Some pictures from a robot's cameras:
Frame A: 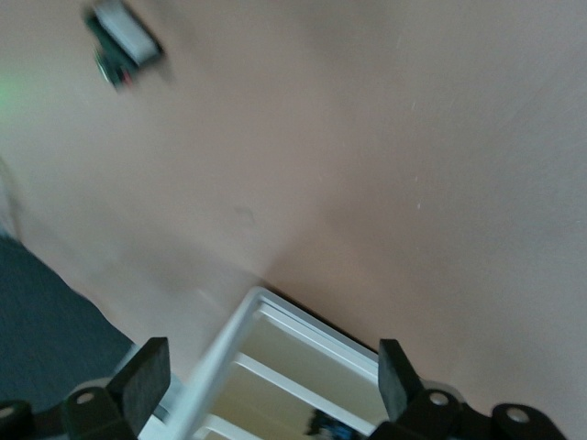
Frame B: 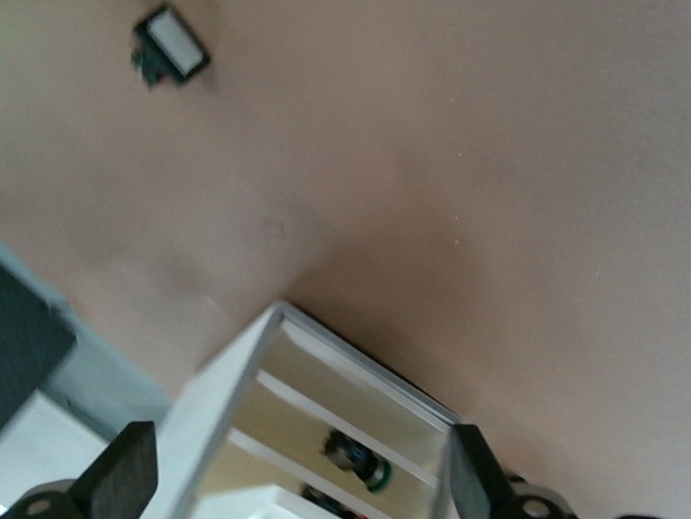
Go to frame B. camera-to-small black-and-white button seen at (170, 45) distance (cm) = 35
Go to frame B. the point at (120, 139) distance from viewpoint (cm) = 48
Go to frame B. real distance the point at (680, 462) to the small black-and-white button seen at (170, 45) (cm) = 62
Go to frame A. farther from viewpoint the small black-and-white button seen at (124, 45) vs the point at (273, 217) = point at (273, 217)
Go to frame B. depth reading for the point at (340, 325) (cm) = 57
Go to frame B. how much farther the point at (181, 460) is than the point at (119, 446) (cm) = 36
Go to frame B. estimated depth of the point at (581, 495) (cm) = 65
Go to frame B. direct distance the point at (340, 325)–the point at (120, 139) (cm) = 30
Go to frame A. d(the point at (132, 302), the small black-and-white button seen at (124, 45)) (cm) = 47
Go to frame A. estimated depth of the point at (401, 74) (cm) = 23
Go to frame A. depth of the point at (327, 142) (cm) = 29
